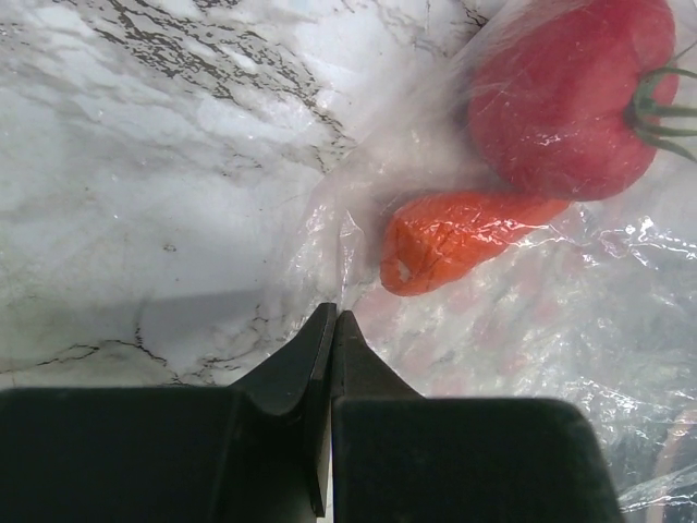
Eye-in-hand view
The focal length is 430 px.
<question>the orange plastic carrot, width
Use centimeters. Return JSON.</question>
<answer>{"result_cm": 3.0}</answer>
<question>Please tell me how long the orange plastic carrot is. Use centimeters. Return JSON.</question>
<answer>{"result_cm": 6.7}</answer>
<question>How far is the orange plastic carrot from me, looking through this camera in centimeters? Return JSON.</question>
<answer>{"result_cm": 16.0}</answer>
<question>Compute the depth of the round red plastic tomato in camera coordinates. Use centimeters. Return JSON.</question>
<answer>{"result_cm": 15.4}</answer>
